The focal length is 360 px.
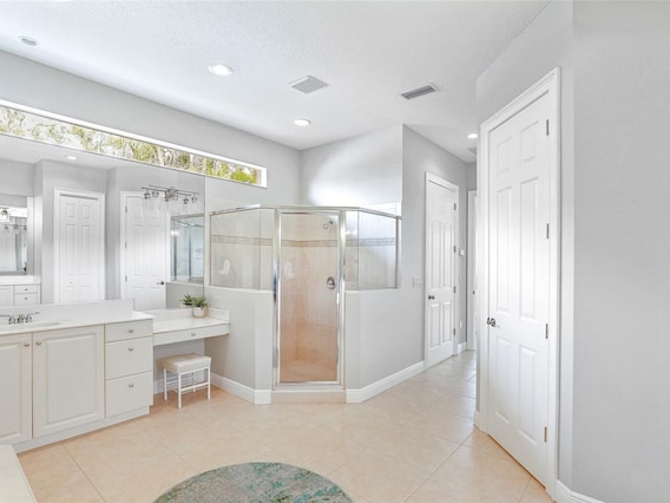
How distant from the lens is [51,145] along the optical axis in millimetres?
2845

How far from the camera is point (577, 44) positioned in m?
1.96

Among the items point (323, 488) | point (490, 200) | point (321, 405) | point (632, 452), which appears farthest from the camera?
point (321, 405)

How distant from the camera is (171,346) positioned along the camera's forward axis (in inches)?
146

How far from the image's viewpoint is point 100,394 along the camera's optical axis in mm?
2805

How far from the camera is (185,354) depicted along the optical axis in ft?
11.9

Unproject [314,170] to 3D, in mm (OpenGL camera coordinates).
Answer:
(-281, 1090, -4921)

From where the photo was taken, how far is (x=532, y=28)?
7.65ft

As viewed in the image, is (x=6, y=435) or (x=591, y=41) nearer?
(x=591, y=41)

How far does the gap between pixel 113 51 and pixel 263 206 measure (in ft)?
5.39

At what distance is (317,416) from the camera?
3.16 metres

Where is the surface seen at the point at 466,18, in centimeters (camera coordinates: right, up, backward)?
(83, 146, -230)

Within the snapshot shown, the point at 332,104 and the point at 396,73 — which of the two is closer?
the point at 396,73

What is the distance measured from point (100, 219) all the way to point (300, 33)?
2194 mm

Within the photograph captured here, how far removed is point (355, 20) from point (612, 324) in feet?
7.48

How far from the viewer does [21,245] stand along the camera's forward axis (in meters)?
2.65

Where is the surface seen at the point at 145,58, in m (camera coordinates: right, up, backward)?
(-1.41, 1.43, -2.70)

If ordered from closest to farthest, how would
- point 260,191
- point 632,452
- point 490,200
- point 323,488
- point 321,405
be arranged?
point 632,452, point 323,488, point 490,200, point 321,405, point 260,191

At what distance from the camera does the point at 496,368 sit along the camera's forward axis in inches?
107

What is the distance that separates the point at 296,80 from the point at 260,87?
0.36 meters

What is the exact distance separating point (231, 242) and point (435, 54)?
2577 millimetres

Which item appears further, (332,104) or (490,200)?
(332,104)

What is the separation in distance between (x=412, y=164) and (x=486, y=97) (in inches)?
55.4
